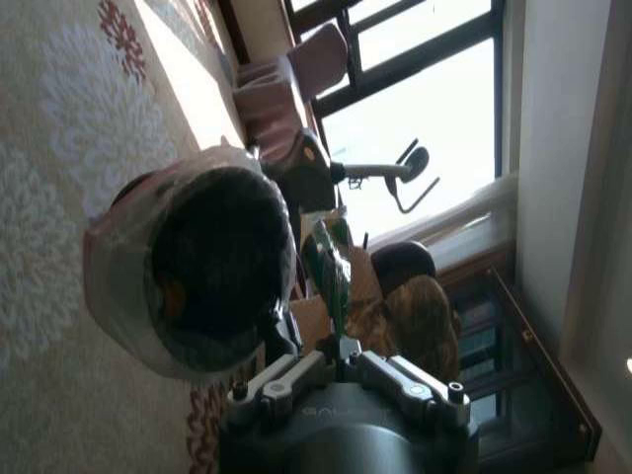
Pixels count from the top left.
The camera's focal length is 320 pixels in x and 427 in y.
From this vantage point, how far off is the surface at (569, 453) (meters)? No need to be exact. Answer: 2.6
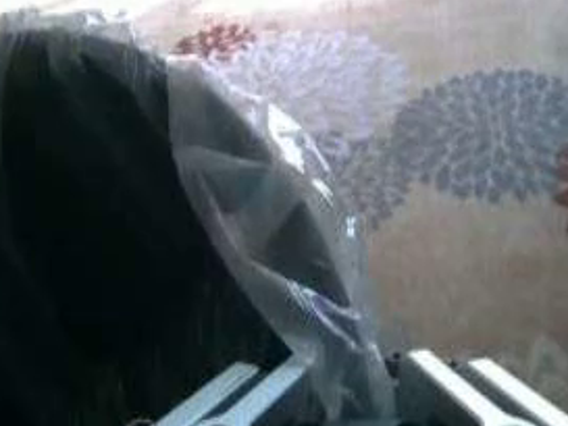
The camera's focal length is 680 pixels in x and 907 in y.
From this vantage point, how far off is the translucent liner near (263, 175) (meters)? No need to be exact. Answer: 0.2
